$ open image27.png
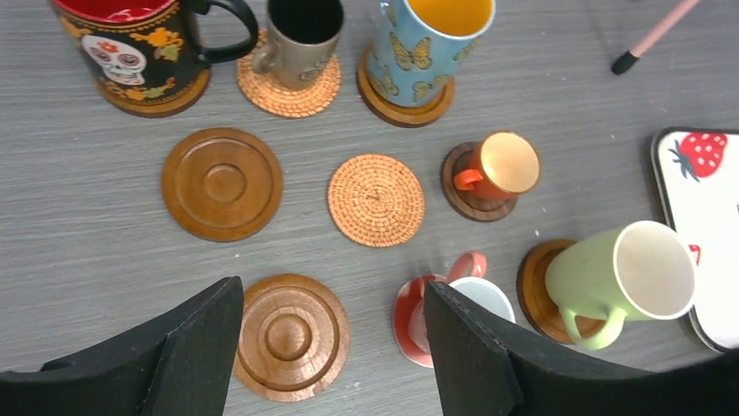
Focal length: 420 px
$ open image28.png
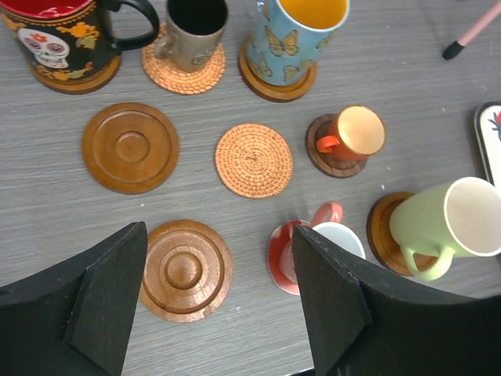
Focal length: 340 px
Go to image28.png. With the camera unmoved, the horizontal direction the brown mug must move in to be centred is left.
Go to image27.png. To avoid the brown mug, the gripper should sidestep left.
